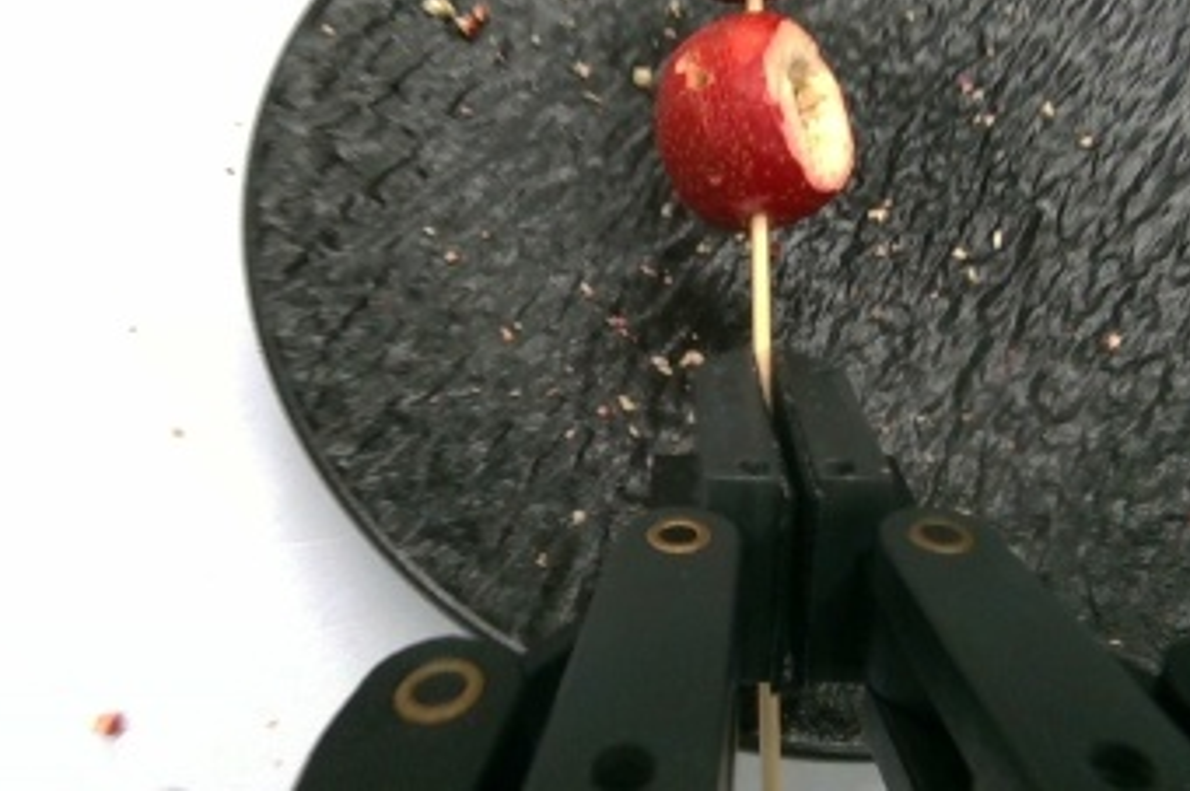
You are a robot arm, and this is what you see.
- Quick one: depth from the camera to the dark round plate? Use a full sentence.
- The dark round plate has a depth from the camera of 6.0 inches.
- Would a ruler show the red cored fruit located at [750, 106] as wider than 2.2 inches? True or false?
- False
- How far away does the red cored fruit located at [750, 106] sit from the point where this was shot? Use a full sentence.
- The depth of the red cored fruit located at [750, 106] is 3.7 inches.
